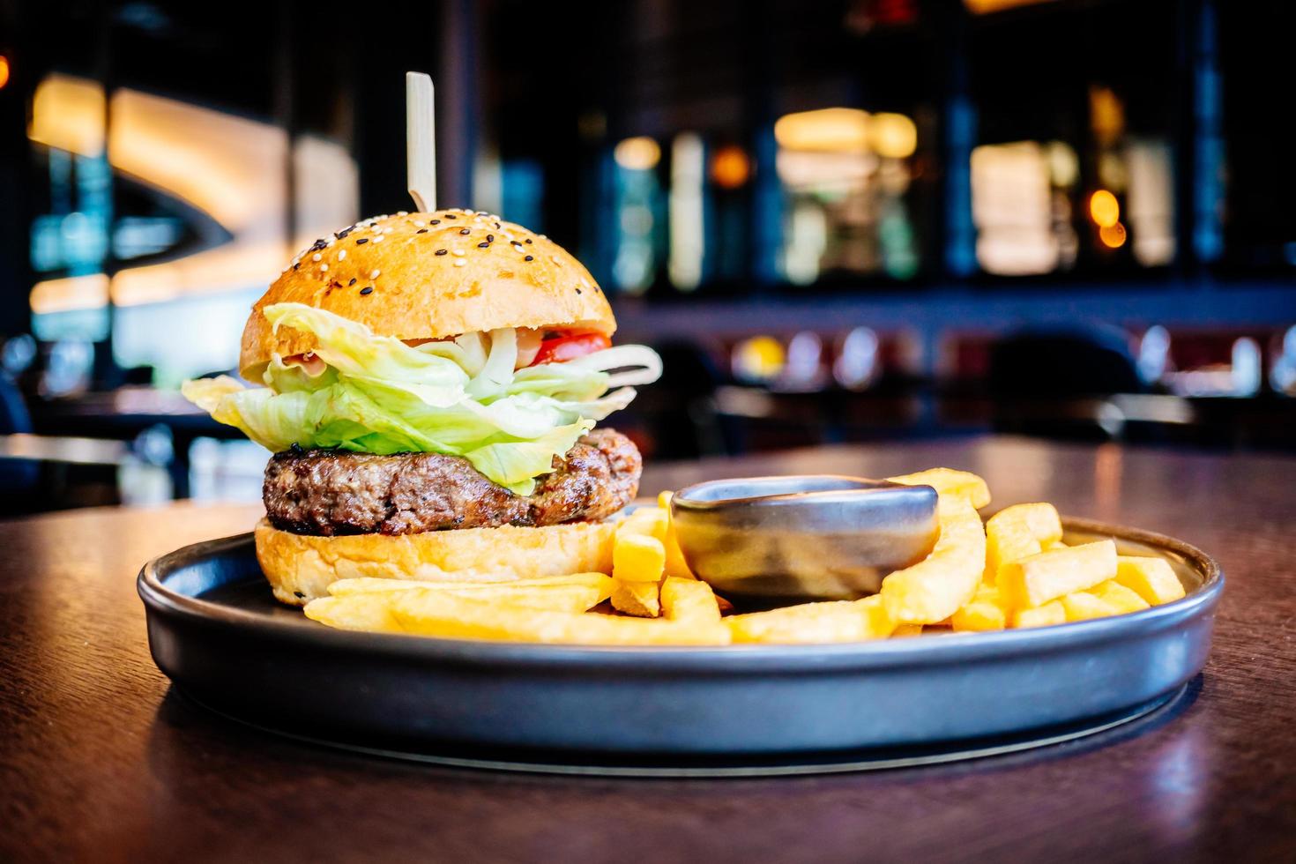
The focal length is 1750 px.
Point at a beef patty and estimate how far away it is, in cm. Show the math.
Location: (443, 491)
Edges: (262, 496), (637, 480)
Apparent span = √((637 - 262)² + (496 - 480)²) = 375 px
Physical span ≈ 11.1 cm
Distance from the camera = focal length · physical span / apparent span = 1750 · 11.1 / 375 = 51.8 cm
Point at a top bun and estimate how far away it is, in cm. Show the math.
Location: (430, 283)
Edges: (256, 301), (589, 272)
Apparent span = √((589 - 256)² + (301 - 272)²) = 334 px
Physical span ≈ 10.0 cm
Distance from the camera = focal length · physical span / apparent span = 1750 · 10.0 / 334 = 52.4 cm
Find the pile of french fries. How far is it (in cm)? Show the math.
Location: (688, 610)
Edges: (313, 617), (1168, 565)
Apparent span = √((1168 - 313)² + (617 - 565)²) = 857 px
Physical span ≈ 20.0 cm
Distance from the camera = focal length · physical span / apparent span = 1750 · 20.0 / 857 = 40.8 cm
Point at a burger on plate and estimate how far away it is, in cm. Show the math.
Location: (433, 408)
Edges: (192, 400), (659, 373)
Apparent span = √((659 - 192)² + (400 - 373)²) = 468 px
Physical span ≈ 13.9 cm
Distance from the camera = focal length · physical span / apparent span = 1750 · 13.9 / 468 = 52.0 cm
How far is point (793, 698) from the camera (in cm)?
35.4
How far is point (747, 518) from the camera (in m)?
0.41
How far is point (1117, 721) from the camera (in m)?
0.38
